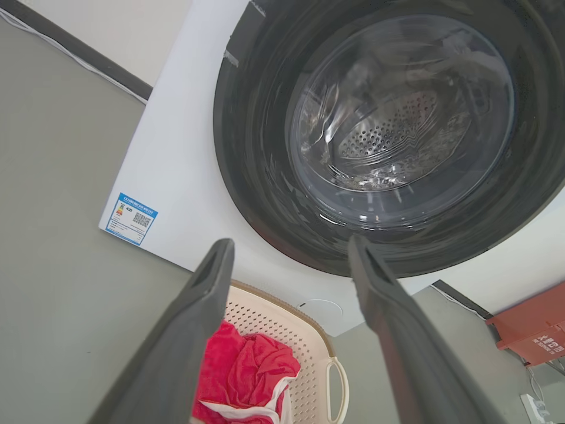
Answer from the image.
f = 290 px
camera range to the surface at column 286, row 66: 0.364 meters
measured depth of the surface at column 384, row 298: 0.076 meters
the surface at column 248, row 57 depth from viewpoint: 0.343 meters
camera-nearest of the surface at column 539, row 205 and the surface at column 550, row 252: the surface at column 539, row 205
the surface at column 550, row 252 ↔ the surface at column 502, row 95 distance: 1.400 meters
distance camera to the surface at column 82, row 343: 0.435 meters
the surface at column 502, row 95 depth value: 0.360 meters
